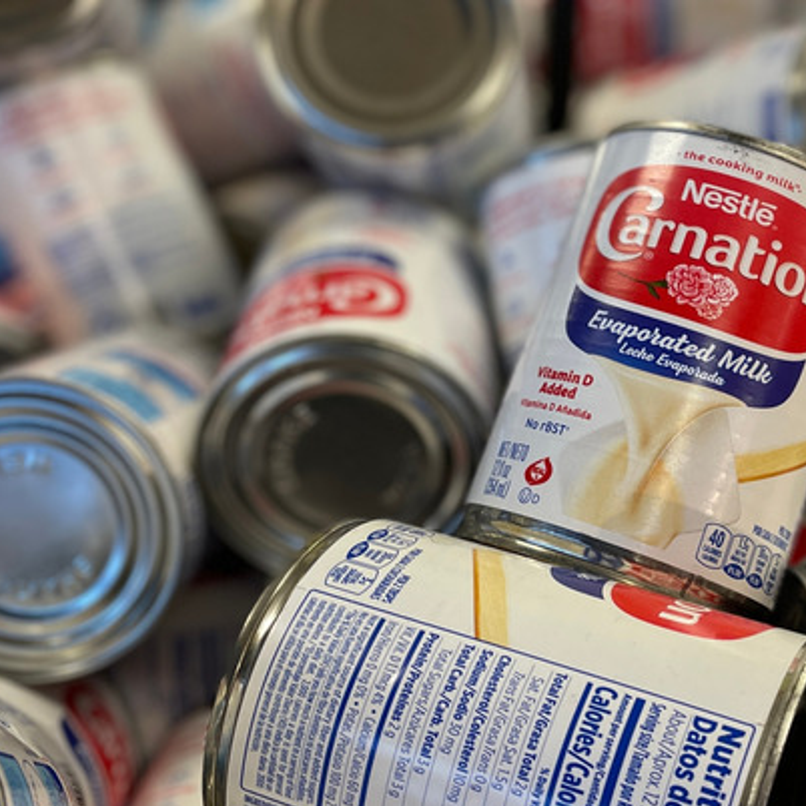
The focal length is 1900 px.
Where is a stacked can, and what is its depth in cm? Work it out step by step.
Location: (682, 365)
Endpoints: (602, 570), (770, 145)
Apparent span = sqrt((770 - 602)^2 + (570 - 145)^2) = 457 px
True span ≈ 9.8 cm
Depth = focal length * true span / apparent span = 1900 * 9.8 / 457 = 40.7 cm
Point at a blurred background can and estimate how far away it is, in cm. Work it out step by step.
Location: (349, 377)
Endpoints: (265, 566), (426, 205)
Apparent span = sqrt((426 - 265)^2 + (566 - 205)^2) = 395 px
True span ≈ 10.2 cm
Depth = focal length * true span / apparent span = 1900 * 10.2 / 395 = 49.1 cm
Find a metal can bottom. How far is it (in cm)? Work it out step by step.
Location: (588, 556)
Endpoints: (464, 516), (752, 608)
Apparent span = sqrt((752 - 464)^2 + (608 - 516)^2) = 302 px
True span ≈ 6.4 cm
Depth = focal length * true span / apparent span = 1900 * 6.4 / 302 = 40.3 cm
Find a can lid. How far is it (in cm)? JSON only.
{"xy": [25, 528], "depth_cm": 47.9}
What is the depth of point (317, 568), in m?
0.395
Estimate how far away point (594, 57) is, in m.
0.647
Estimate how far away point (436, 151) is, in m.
0.549
